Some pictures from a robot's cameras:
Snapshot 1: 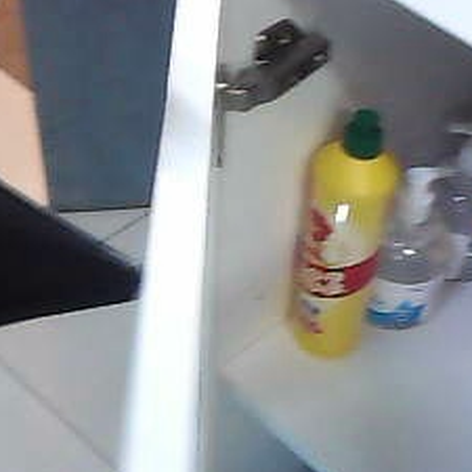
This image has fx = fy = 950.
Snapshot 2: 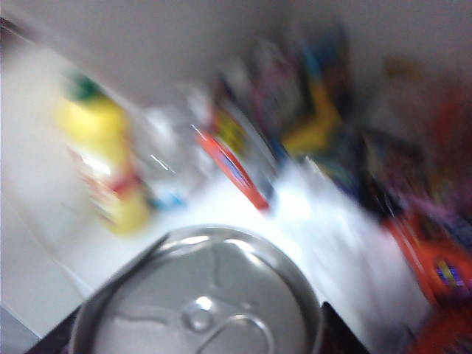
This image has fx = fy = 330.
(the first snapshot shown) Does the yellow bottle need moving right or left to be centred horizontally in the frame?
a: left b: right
a: left
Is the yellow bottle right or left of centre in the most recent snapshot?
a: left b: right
a: left
